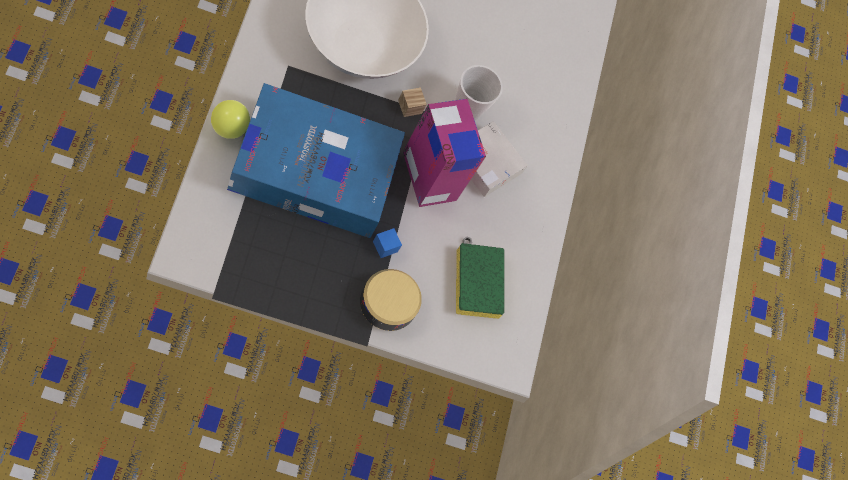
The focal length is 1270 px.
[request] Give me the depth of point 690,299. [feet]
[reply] 6.0
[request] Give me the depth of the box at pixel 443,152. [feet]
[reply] 5.8
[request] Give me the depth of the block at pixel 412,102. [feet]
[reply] 6.4
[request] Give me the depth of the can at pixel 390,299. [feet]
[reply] 5.9
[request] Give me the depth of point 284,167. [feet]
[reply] 6.0
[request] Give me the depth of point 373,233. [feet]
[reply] 6.2
